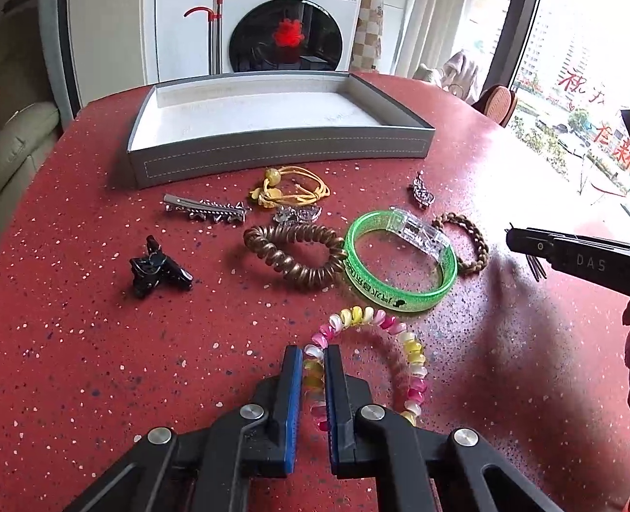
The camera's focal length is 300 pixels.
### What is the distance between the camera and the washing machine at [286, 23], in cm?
About 98.6 cm.

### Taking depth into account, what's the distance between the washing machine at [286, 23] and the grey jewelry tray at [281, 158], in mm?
About 1170 mm.

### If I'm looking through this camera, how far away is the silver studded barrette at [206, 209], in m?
About 0.197 m.

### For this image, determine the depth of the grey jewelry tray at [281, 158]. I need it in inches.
About 9.9 in.

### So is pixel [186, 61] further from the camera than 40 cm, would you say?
Yes.

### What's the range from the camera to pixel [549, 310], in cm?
About 18.2 cm.

